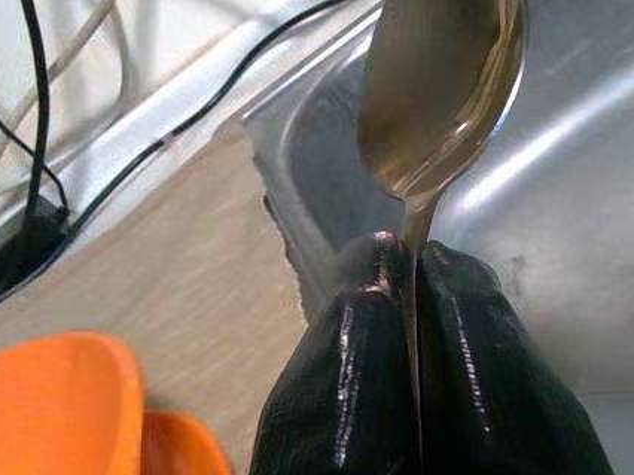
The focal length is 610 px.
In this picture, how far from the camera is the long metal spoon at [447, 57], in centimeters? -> Approximately 11.6 cm.
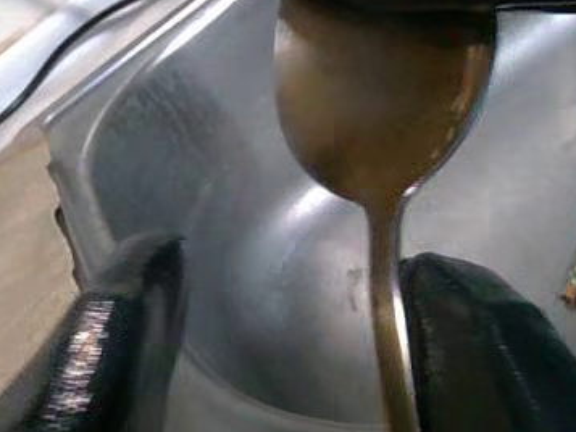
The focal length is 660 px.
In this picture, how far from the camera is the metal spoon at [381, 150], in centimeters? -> Approximately 11.7 cm.
